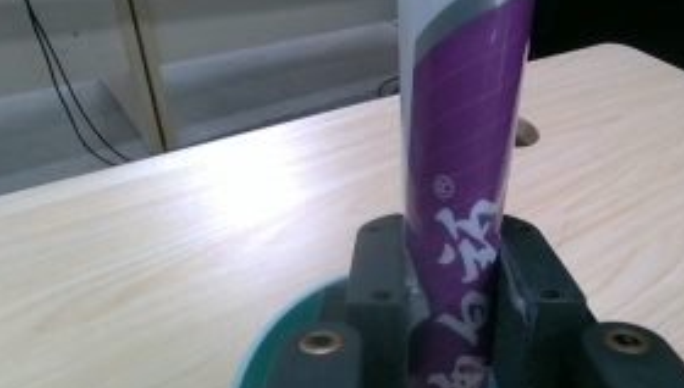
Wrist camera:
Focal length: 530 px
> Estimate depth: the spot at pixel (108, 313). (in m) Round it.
0.26
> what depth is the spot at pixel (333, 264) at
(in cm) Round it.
28
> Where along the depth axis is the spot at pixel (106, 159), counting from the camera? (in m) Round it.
1.38
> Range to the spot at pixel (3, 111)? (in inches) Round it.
60
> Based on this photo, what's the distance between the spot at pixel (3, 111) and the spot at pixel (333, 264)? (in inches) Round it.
61
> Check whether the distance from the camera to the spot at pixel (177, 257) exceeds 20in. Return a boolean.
false
